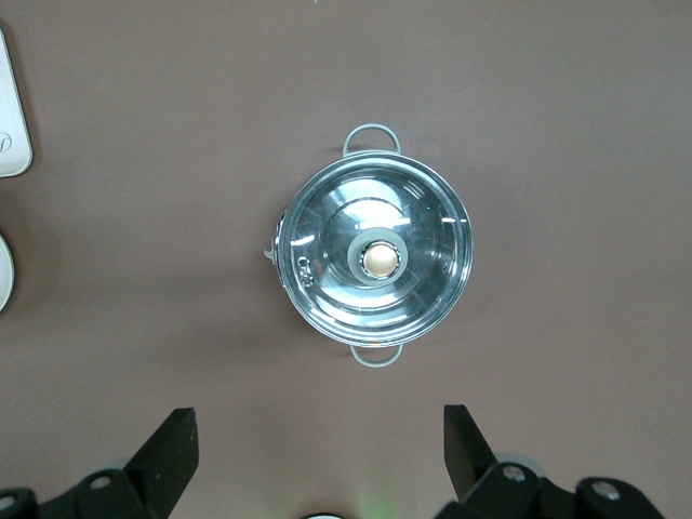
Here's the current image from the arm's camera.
**Question:** Does the lidded pot located at column 373, row 261 lie closer than 24 inches to the tips of the claw? Format: JSON
**Answer:** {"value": true}

